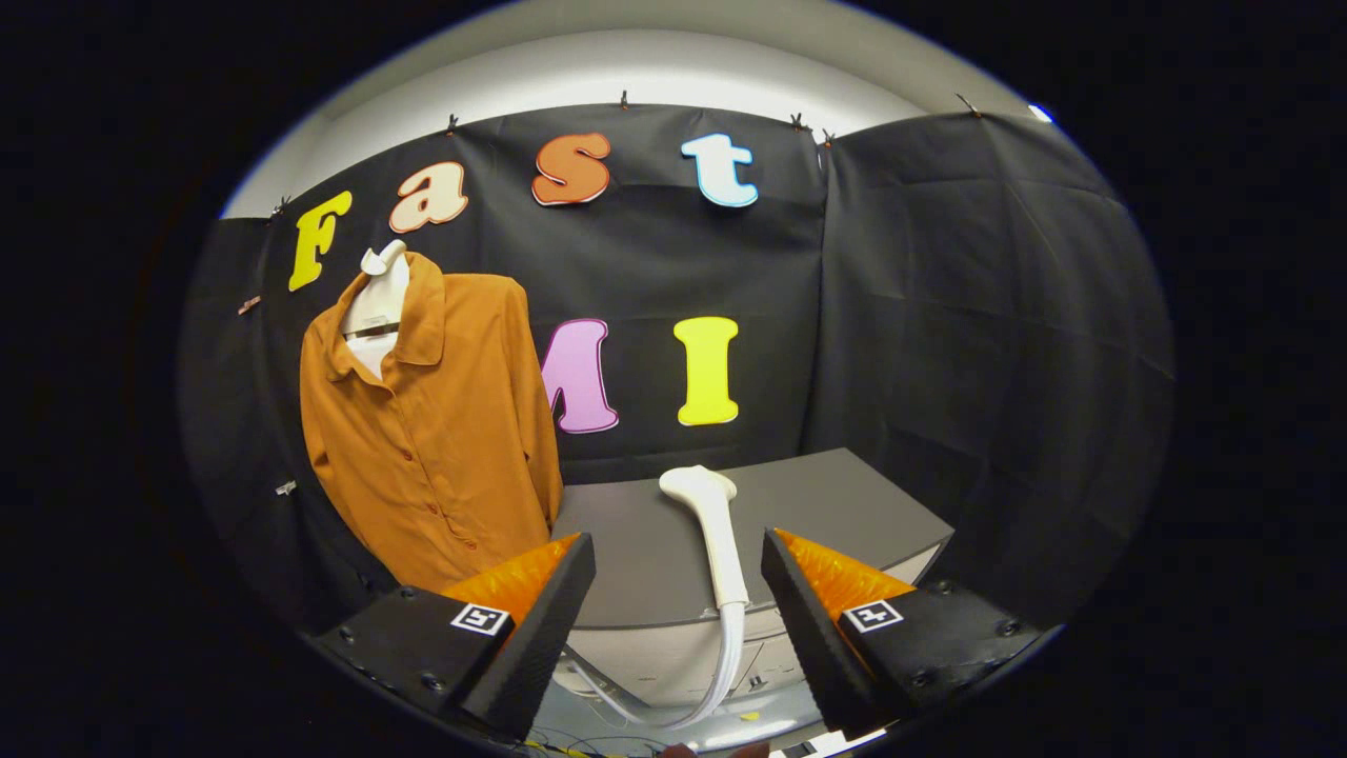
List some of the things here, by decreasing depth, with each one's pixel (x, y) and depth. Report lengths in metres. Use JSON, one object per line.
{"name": "yellow letter", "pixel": [705, 340], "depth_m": 0.845}
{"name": "pink letter", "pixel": [571, 362], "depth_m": 0.785}
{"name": "black curtain", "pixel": [650, 254], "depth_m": 0.752}
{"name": "blue letter", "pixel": [716, 156], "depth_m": 0.691}
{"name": "orange letter", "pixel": [571, 171], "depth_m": 0.633}
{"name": "white handheld garment steamer", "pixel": [708, 494], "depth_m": 0.438}
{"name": "brown shirt", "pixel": [444, 465], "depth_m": 0.355}

